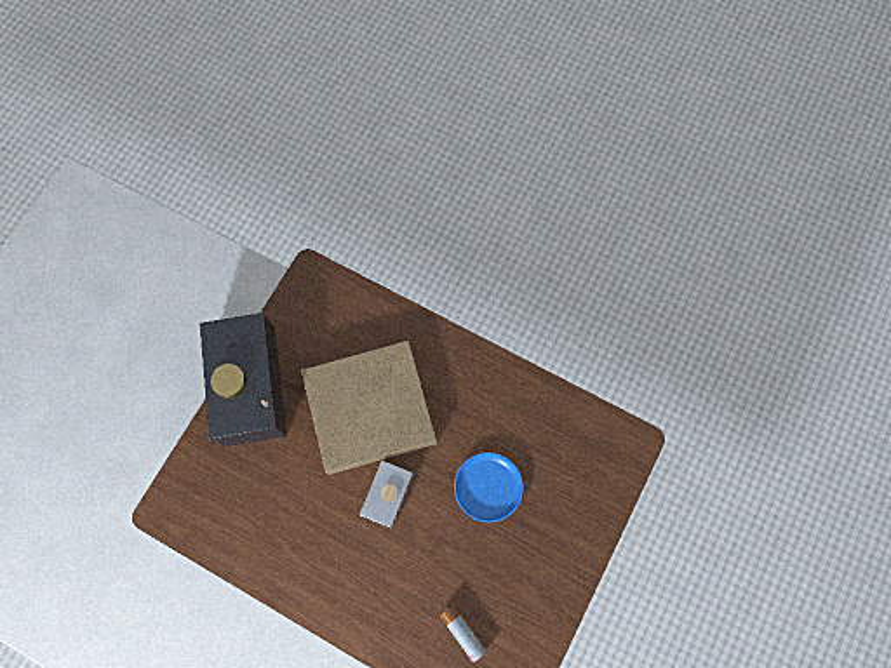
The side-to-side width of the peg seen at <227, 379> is 4.2 cm.
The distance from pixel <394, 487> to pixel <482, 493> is 11.9 cm.
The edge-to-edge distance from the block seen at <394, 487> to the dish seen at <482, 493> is 5.5 cm.
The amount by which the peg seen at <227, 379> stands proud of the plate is 1.5 cm.
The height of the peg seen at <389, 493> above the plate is 0.7 cm.
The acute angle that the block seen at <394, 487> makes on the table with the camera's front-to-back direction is 25 degrees.
